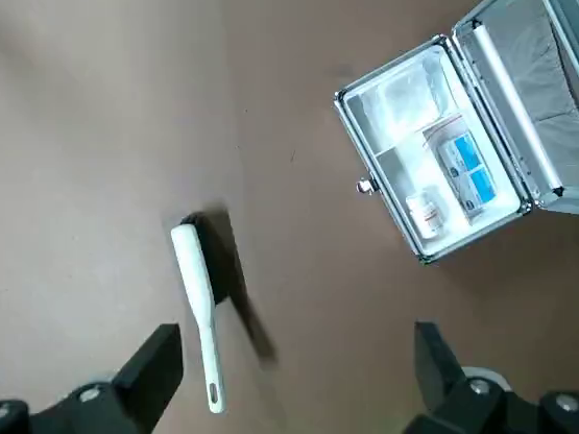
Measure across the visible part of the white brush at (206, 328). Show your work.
Actual size ≈ 27.8 cm
Endpoints: (183, 224), (224, 409)
Apparent size = √((224 - 183)² + (409 - 224)²) = 189 px
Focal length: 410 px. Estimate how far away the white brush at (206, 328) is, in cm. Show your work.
Distance = focal length × actual size / apparent size = 410 × 27.8 / 189 = 60.3 cm
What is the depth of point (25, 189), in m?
0.65
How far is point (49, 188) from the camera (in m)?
0.64
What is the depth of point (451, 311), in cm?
64.0
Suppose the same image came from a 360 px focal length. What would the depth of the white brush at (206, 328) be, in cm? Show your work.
Distance = focal length × actual size / apparent size = 360 × 27.8 / 189 = 53.0 cm
